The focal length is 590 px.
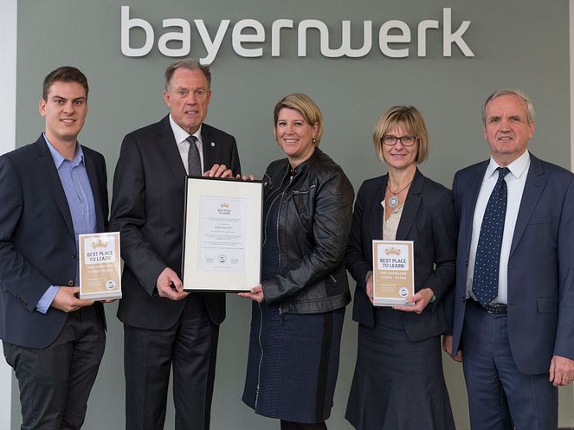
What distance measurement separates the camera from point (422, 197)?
105 inches

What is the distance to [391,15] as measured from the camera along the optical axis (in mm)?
3830

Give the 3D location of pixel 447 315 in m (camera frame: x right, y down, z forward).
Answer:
(0.75, 0.47, 2.71)

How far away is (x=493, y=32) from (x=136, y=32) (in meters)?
2.34

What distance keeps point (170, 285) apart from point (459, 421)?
7.83 ft

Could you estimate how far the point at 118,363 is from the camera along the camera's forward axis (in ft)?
12.6

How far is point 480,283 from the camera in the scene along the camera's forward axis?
251 centimetres

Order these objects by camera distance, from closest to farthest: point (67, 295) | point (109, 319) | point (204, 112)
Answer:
point (67, 295) → point (204, 112) → point (109, 319)

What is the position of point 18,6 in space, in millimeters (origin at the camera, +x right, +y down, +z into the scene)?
(-1694, -1318, 3733)

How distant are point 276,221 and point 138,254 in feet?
2.05

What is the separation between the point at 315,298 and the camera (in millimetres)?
2619

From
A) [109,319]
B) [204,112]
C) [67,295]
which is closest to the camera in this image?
[67,295]

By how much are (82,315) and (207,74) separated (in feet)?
4.11

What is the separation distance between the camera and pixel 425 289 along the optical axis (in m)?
2.57

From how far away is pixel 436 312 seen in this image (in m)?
2.66

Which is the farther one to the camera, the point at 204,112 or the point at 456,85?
the point at 456,85

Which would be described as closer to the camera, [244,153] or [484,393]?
[484,393]

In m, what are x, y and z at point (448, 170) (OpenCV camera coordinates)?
(1.07, -0.30, 3.86)

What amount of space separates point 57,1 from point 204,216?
209 cm

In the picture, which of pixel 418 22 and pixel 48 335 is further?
pixel 418 22

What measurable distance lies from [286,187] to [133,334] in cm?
97

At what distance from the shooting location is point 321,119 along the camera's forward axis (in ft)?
9.04

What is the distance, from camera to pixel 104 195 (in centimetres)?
274
